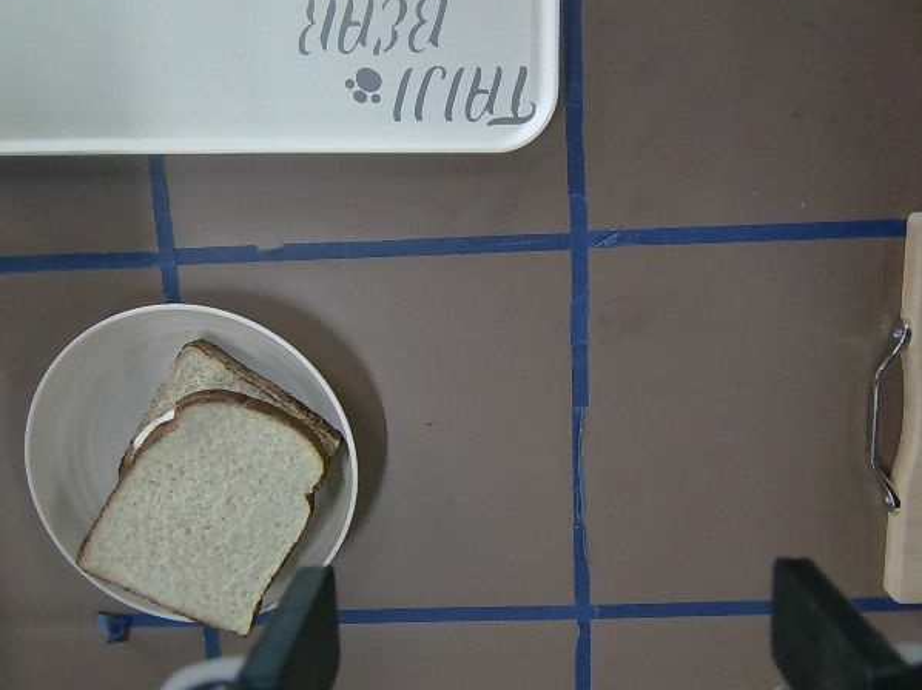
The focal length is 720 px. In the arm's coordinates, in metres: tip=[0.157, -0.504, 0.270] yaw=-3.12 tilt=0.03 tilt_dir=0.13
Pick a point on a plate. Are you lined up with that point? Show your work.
Plate: at (94, 393)
Spot straight below the gripper: (530, 364)
Offset right in the image ≈ -0.264 m
Offset up in the image ≈ -0.010 m
Image right, in the arm's axes = (cos(yaw), sin(yaw)) = (cos(-3.12), sin(-3.12)) = (-1.000, -0.022)
Image up, in the arm's axes = (-sin(yaw), cos(yaw)) = (0.022, -1.000)
Move = offset right * image right + offset up * image up = -0.264 * (-1.000, -0.022) + (-0.010) * (0.022, -1.000) = (0.264, 0.016) m
New position = tip + move = (0.157, -0.504) + (0.264, 0.016) = (0.421, -0.488) m
Length of the move = sqrt(0.264^2 + 0.016^2) = 0.264 m
Lined up (within 0.02 m)? 0.264 >= 0.02, so no
